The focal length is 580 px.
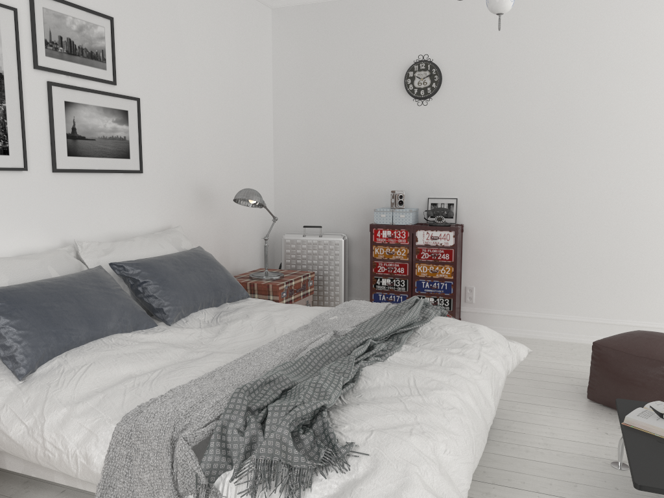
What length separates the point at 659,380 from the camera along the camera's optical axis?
9.99 feet

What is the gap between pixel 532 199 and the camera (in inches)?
184

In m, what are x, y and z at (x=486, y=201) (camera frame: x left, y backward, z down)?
(-1.30, -4.83, -0.39)

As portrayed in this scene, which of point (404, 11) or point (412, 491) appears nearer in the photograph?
point (412, 491)

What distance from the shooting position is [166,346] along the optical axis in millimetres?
2664

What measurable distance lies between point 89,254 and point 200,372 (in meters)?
1.31

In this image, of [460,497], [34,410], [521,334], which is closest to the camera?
[460,497]

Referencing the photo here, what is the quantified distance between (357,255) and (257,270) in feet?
3.21

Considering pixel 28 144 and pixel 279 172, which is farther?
pixel 279 172

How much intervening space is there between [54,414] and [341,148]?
369 centimetres

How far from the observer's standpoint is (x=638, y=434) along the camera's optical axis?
229cm

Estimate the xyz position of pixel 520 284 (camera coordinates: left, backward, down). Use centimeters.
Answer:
(-157, -480, 30)

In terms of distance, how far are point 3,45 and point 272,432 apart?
2.41 meters

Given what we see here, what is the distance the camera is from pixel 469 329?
3101 millimetres

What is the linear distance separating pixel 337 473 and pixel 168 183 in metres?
2.89

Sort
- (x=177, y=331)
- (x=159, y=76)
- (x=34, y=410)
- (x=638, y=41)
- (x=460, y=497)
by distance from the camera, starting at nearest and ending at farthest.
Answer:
(x=460, y=497) → (x=34, y=410) → (x=177, y=331) → (x=159, y=76) → (x=638, y=41)

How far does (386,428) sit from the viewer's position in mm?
1868

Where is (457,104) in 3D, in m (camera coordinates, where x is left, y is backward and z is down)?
(-1.05, -4.82, -1.21)

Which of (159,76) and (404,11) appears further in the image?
(404,11)

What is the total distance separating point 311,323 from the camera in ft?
9.82

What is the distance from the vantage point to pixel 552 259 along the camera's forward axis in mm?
4680

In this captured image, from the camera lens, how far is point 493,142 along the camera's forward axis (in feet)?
15.6

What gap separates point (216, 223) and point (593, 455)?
3.14 metres
